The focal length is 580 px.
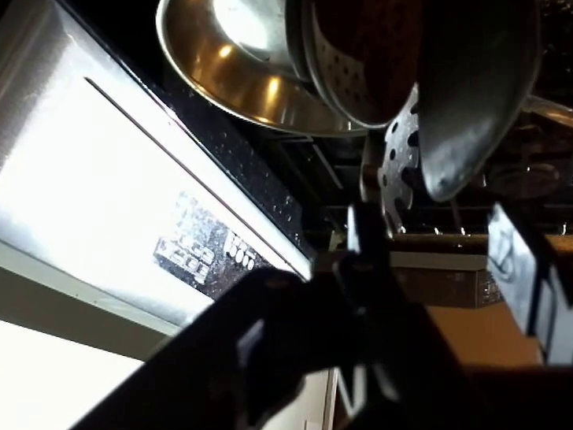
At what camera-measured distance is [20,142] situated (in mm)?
415

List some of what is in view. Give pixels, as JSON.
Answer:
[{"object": "spatula", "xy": [475, 92]}]

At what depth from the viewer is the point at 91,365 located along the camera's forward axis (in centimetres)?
69.4

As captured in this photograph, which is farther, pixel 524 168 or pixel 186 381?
pixel 524 168

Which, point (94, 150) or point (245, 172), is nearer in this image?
point (94, 150)

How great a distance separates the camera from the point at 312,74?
0.776 feet

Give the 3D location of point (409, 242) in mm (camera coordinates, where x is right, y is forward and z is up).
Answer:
(232, 1072, -51)

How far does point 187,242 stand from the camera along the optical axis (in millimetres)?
617

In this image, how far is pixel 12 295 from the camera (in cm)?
57.6

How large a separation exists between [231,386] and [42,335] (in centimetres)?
58.4

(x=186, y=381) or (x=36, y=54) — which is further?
(x=36, y=54)

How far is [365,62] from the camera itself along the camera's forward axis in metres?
0.226

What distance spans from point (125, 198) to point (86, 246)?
56mm

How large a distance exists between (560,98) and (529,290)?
0.543 metres

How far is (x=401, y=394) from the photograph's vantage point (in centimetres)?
8.0

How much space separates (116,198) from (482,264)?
0.736m

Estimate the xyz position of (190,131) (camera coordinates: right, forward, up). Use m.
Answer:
(-0.098, 0.602, 0.086)

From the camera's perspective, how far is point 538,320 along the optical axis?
0.136 m
